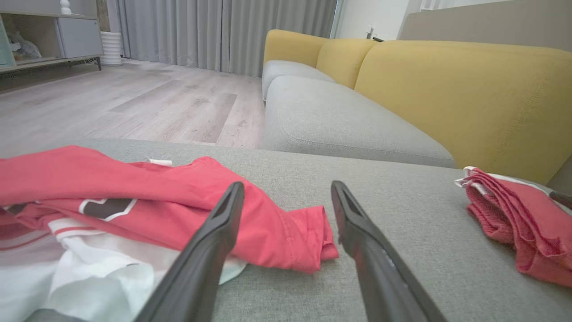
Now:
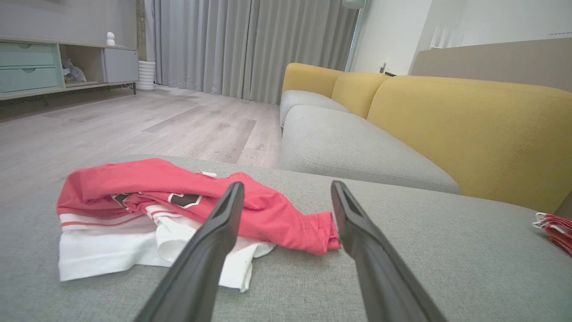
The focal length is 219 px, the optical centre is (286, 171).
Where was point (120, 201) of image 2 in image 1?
[15, 214]
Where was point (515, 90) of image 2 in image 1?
[517, 52]
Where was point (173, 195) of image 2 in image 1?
[88, 202]
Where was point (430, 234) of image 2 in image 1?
[441, 223]
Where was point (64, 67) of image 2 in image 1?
[12, 41]
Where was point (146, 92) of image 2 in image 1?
[113, 67]
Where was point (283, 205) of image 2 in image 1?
[259, 202]
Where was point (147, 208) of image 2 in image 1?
[51, 224]
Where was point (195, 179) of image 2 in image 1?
[128, 173]
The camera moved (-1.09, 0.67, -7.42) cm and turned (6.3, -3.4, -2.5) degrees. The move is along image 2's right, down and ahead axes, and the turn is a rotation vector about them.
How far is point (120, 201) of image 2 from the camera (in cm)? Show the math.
In image 1: (15, 214)
Lens distortion: too large to triangulate
Estimated depth ≈ 22.6 cm
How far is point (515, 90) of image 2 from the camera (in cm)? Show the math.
In image 1: (517, 52)
Lens distortion: too large to triangulate
Estimated depth ≈ 65.9 cm
